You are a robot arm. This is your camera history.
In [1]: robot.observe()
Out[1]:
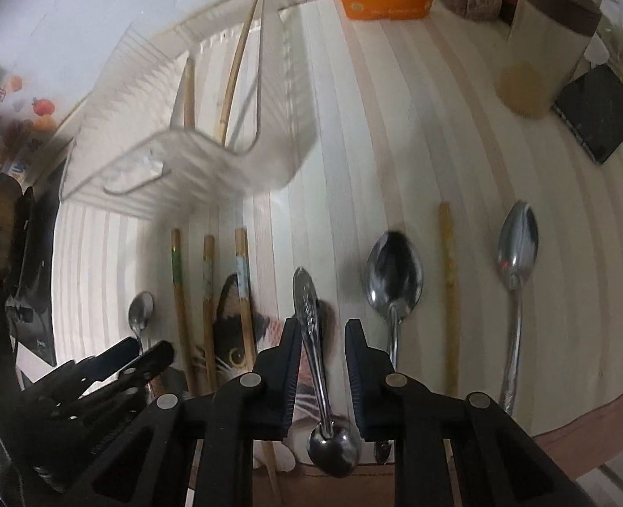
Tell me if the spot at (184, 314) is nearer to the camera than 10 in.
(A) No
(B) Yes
(B) Yes
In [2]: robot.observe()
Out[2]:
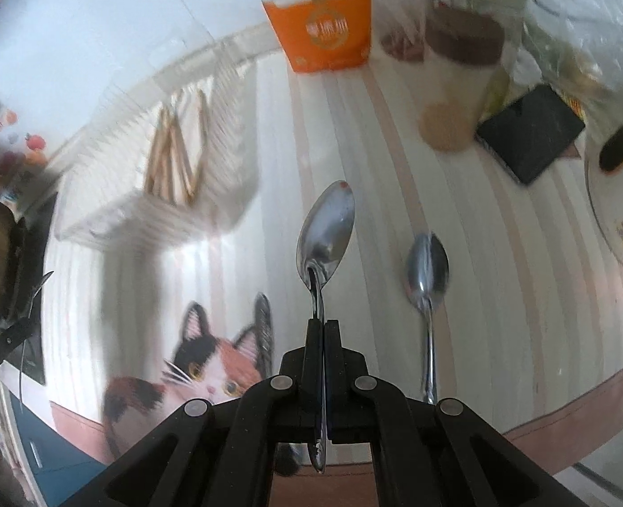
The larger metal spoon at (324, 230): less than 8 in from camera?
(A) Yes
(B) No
(A) Yes
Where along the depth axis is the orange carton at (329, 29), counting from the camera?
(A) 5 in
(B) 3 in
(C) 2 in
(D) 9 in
(D) 9 in
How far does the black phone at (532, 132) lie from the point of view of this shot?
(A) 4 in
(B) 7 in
(B) 7 in
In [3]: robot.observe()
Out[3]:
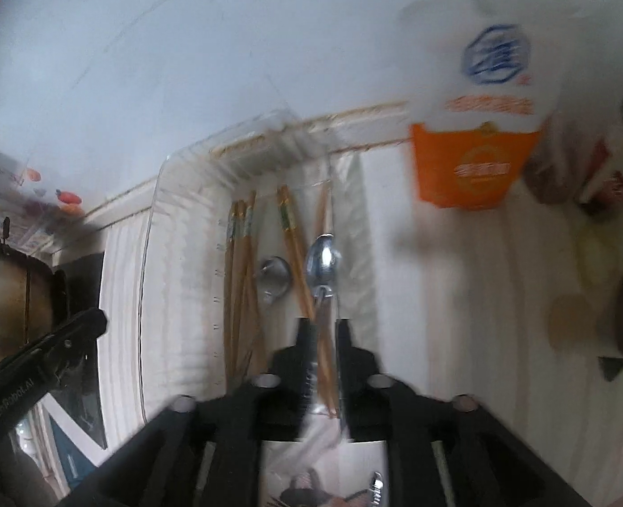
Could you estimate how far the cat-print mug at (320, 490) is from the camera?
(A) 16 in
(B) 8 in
(B) 8 in
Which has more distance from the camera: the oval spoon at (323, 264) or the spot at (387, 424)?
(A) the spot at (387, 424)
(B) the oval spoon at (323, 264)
(B) the oval spoon at (323, 264)
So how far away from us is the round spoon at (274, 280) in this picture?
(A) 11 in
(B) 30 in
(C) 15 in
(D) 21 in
(A) 11 in
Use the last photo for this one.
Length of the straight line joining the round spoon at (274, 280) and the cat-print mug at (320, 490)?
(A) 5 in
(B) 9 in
(B) 9 in
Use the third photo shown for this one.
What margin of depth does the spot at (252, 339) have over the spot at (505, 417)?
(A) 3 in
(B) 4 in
(B) 4 in
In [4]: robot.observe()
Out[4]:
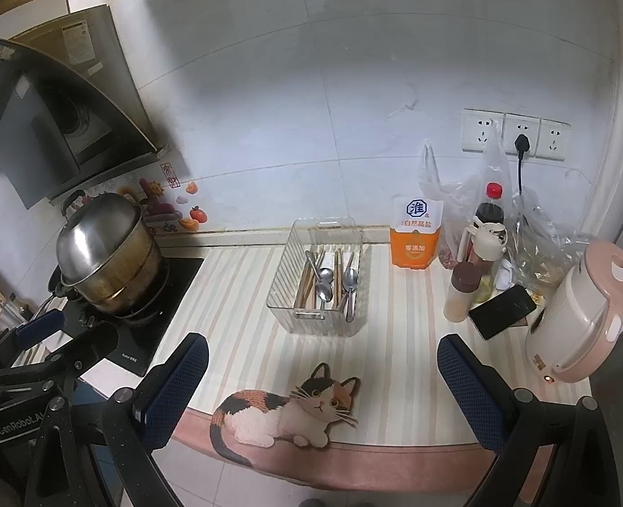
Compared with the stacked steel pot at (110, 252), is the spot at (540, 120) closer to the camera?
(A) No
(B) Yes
(B) Yes
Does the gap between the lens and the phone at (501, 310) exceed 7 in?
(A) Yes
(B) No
(A) Yes
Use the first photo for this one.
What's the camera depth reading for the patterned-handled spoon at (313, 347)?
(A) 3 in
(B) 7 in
(B) 7 in
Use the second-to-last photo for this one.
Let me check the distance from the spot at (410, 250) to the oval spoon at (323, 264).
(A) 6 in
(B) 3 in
(B) 3 in
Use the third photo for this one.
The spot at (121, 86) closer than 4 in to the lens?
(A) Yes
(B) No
(B) No
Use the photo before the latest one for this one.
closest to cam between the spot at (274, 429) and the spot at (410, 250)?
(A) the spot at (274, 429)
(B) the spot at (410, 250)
(A) the spot at (274, 429)
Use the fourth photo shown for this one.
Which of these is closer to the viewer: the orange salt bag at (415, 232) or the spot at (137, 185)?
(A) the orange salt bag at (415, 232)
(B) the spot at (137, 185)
(A) the orange salt bag at (415, 232)
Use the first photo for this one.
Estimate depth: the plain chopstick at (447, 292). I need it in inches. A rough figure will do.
6 in
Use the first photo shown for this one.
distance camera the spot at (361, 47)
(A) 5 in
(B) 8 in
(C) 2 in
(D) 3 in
(B) 8 in
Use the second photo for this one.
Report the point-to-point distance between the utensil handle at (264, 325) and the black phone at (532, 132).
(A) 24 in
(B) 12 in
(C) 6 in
(B) 12 in
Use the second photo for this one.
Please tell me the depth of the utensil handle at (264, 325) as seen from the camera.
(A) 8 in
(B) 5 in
(A) 8 in
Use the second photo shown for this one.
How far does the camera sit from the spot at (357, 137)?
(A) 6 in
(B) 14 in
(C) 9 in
(C) 9 in
